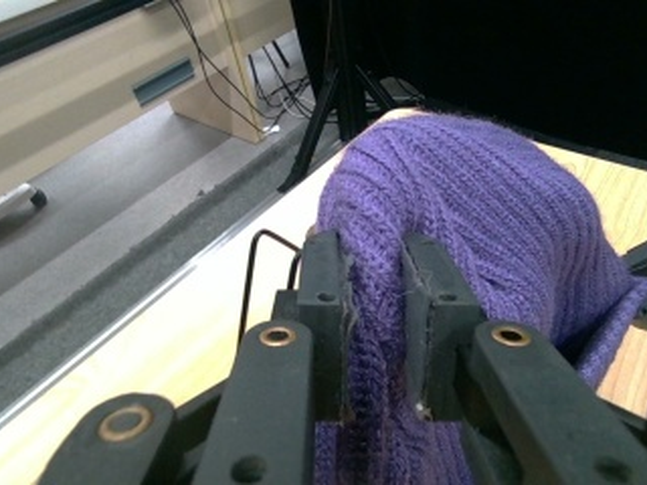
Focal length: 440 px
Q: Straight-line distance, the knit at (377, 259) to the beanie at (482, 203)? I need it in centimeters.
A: That's roughly 4.3 centimeters.
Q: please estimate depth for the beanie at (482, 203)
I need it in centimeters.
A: Depth: 12.2 centimeters.
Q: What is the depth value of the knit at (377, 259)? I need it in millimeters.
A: That's 97 millimeters.
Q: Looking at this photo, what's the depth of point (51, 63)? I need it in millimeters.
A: Approximately 1062 millimeters.
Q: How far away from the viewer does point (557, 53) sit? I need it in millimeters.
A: Close to 1161 millimeters.
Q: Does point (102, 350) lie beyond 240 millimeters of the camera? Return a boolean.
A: true
